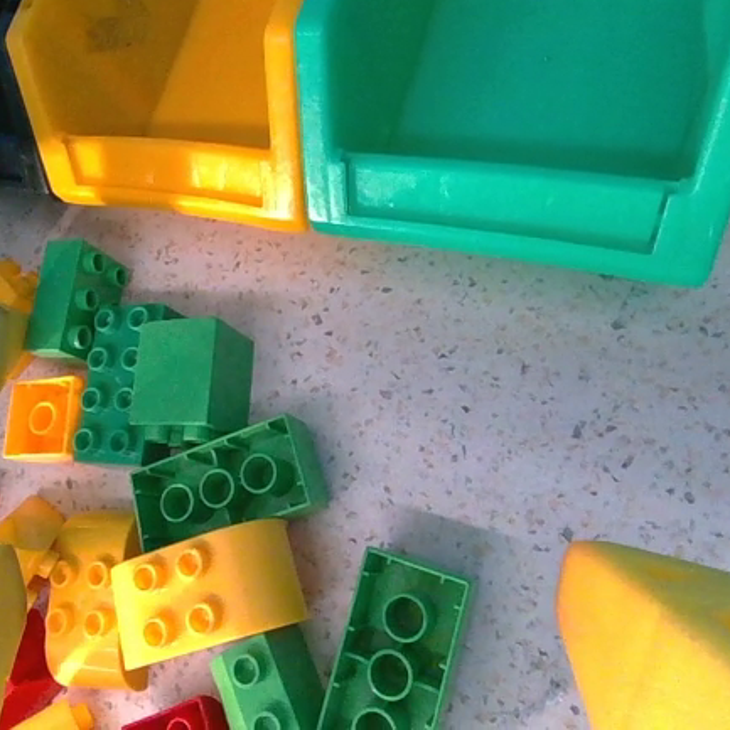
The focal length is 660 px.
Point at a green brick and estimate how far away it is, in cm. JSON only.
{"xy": [267, 678], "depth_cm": 19.1}
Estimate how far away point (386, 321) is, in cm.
24.1
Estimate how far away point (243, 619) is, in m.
0.19
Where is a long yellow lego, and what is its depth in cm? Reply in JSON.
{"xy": [218, 587], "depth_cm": 19.5}
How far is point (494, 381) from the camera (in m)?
0.22
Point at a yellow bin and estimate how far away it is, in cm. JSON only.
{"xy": [150, 37], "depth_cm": 30.0}
